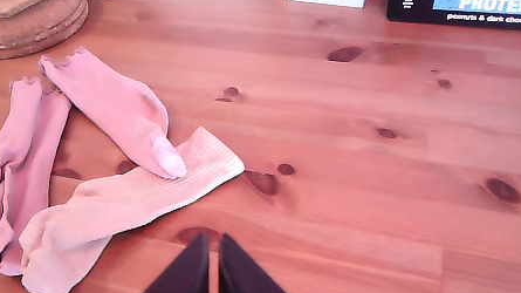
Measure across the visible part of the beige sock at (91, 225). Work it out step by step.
True size ~ 21.1 cm
Edge pixels: (23, 274), (217, 138)
Apparent size = sqrt((217 - 23)**2 + (274 - 138)**2) = 237 px
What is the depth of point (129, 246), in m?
0.43
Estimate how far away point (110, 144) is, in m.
0.53
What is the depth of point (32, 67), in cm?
64.6
